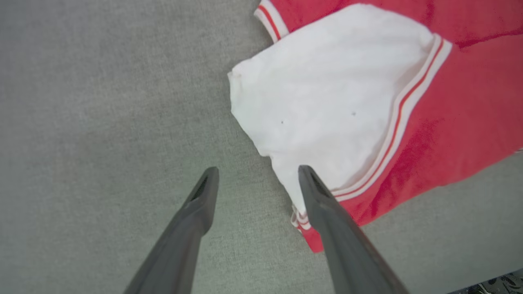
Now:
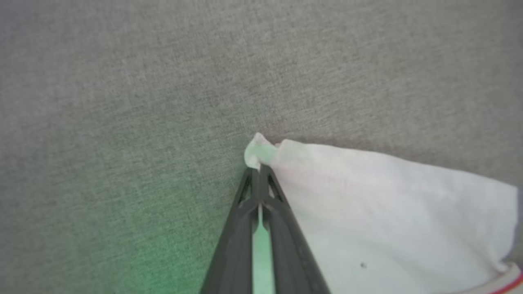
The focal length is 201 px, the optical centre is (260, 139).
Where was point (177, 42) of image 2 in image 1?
out of view
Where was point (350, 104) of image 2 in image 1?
out of view
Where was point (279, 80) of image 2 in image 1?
out of view
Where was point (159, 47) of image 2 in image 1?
out of view
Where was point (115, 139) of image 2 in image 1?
out of view
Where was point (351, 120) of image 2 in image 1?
out of view
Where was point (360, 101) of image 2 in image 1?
out of view
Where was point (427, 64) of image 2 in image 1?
out of view
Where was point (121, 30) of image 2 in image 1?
out of view
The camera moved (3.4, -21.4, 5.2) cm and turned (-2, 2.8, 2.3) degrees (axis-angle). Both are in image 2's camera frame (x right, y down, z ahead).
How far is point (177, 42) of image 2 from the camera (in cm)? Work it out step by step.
In image 1: out of view, so can't triangulate
Depth by eye ≈ 9.9 cm
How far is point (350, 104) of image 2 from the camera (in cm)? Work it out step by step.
In image 1: out of view, so can't triangulate
Depth by eye ≈ 10.1 cm
